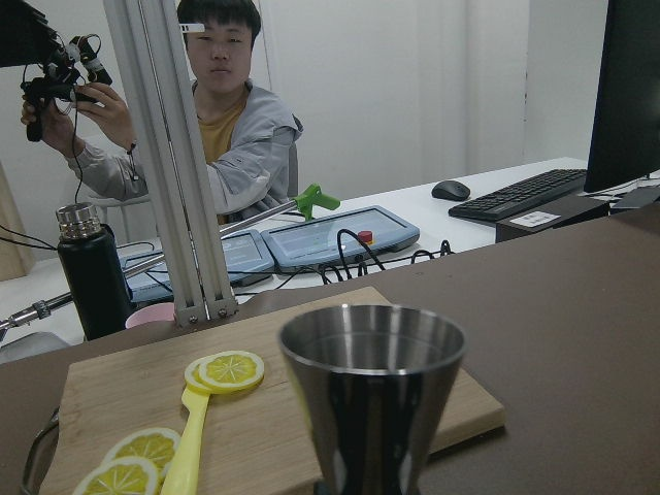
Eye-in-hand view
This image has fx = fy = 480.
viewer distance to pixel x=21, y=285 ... 100.9 cm
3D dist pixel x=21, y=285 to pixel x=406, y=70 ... 219.9 cm
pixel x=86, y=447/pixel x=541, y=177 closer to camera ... pixel x=86, y=447
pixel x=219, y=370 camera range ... 41.9 cm
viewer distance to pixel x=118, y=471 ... 32.6 cm
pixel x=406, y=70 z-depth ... 261.7 cm
